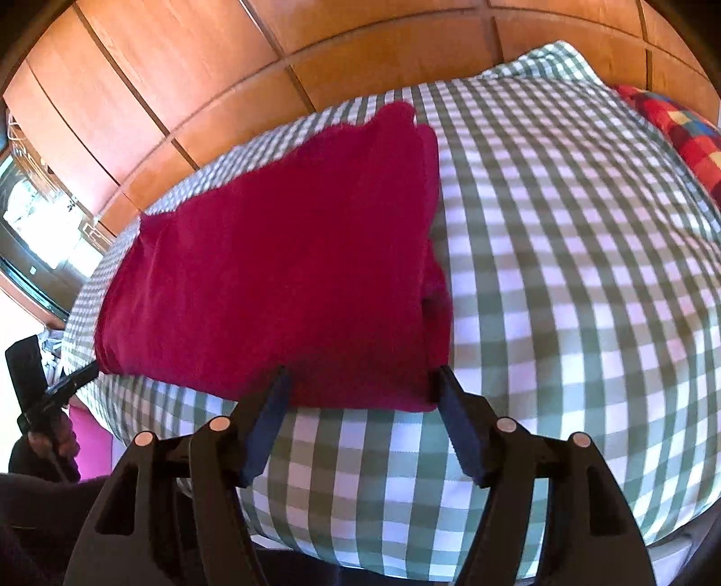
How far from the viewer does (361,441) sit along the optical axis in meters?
0.136

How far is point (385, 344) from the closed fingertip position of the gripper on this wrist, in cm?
2.0

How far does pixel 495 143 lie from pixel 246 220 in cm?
25.4

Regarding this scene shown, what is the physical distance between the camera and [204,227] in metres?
0.238

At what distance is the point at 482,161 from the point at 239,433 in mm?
270

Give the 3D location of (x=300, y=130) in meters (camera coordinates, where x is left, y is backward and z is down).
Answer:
(0.099, -0.402, -0.288)

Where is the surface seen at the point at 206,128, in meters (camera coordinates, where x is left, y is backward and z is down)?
(0.382, -0.519, -0.432)

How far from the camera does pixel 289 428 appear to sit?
15.4 cm

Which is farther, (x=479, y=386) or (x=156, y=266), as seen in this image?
(x=156, y=266)

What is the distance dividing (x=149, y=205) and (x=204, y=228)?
33.05 inches

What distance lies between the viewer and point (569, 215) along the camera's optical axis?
158 millimetres

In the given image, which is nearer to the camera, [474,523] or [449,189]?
[474,523]

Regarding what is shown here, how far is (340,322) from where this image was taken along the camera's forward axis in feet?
0.478

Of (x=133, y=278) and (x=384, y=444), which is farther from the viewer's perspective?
(x=133, y=278)

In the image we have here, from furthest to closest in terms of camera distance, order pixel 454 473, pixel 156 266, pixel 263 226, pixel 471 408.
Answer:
pixel 156 266
pixel 263 226
pixel 454 473
pixel 471 408

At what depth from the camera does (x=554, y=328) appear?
0.127 metres

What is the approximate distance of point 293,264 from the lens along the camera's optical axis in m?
0.177

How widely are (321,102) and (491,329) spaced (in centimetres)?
55.6

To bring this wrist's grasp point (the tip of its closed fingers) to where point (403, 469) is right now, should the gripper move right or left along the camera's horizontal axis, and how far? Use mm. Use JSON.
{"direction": "right", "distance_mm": 21}

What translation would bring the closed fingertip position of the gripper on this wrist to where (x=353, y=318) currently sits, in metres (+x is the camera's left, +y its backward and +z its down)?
(0.004, -0.015, -0.027)

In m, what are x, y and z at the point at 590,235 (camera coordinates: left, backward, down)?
(-0.166, -0.143, -0.046)

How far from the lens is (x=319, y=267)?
167 millimetres

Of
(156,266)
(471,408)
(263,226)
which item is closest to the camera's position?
(471,408)

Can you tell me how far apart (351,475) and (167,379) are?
0.178 meters

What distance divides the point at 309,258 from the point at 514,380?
0.140m

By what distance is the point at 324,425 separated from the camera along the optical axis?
14.8cm

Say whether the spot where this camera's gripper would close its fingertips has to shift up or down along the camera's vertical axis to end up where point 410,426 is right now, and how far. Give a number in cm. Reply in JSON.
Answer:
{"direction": "down", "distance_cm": 2.8}
